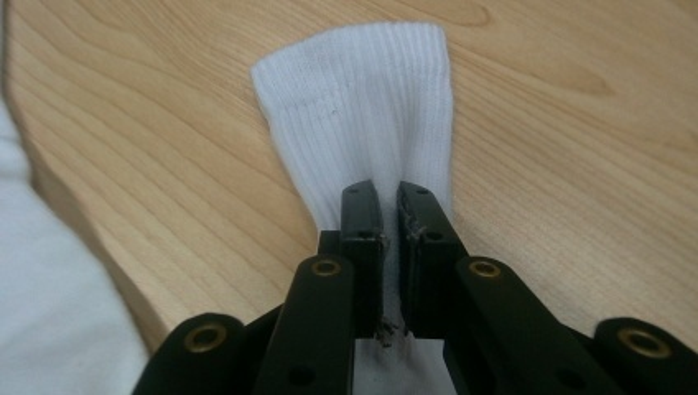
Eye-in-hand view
* **the spot at pixel [344, 125] distance from lens:** 4 in
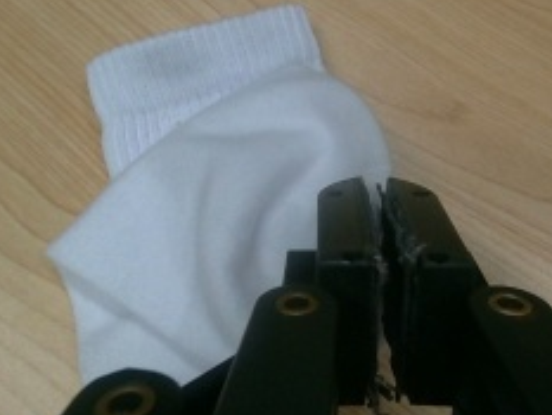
* **the spot at pixel [403, 58] distance from lens:** 6 in
